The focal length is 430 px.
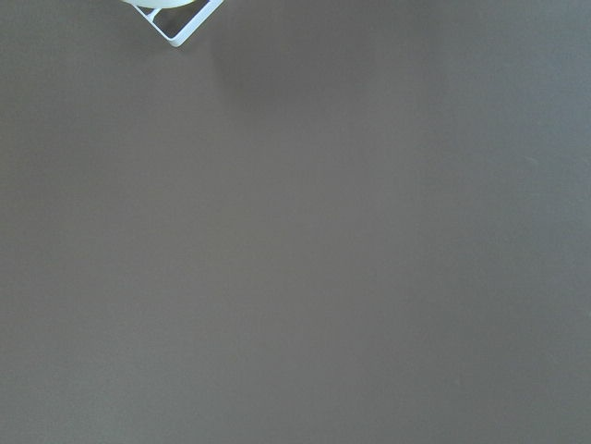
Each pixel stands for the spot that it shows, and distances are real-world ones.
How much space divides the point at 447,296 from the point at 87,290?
11.45 inches

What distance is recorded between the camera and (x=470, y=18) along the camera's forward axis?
1.103 feet

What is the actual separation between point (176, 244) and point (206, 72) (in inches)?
5.42

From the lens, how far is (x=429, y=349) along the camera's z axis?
35.0 centimetres

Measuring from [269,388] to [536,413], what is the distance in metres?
0.222

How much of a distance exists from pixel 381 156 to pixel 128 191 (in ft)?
0.666

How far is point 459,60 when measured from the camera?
338mm

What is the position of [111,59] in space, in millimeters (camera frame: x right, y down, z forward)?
(-145, -129, 336)

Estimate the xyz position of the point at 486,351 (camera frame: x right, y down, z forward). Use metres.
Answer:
(0.156, 0.103, 0.351)

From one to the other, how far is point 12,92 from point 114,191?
0.362ft

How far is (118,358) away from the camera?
1.145ft

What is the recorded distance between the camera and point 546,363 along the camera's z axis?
35.2 cm

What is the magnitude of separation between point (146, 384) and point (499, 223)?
0.314 m

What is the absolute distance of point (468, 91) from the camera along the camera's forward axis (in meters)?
0.339

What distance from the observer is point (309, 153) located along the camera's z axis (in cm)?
34.1

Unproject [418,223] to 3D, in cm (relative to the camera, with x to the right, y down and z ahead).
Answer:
(9.9, -0.1, 34.5)

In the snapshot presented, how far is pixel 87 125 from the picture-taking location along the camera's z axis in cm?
33.9

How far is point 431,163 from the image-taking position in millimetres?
342
